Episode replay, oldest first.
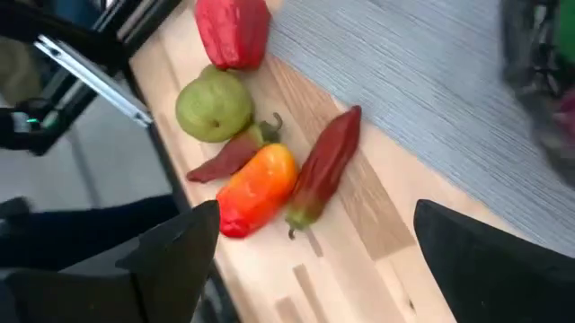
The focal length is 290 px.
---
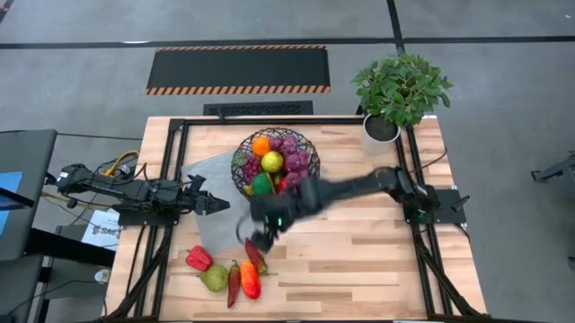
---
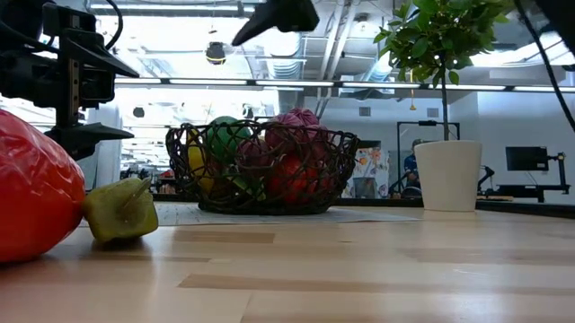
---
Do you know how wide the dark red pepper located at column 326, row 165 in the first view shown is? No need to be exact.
4 cm
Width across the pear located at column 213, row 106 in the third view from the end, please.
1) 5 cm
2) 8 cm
2)
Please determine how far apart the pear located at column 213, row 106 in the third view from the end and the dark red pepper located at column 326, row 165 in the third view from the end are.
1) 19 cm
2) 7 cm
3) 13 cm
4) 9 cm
3)
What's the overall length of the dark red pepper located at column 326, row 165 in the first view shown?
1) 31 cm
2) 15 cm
2)
